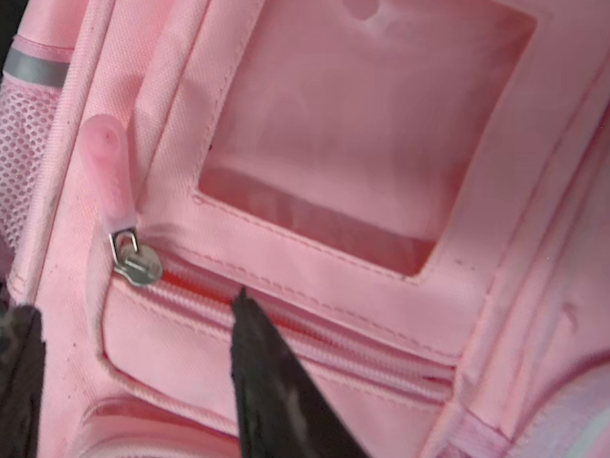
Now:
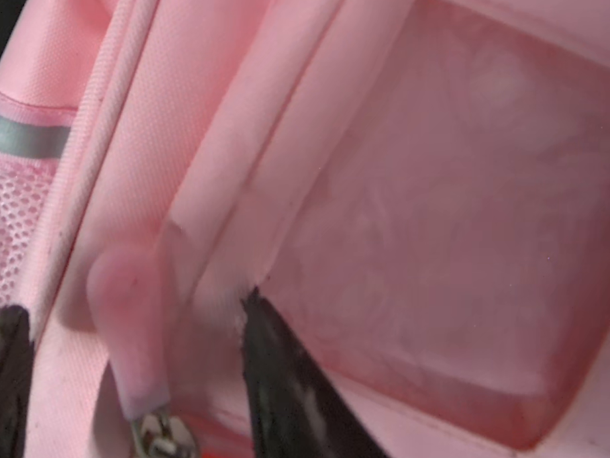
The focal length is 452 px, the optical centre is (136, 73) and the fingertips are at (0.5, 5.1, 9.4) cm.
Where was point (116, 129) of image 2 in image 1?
[103, 46]
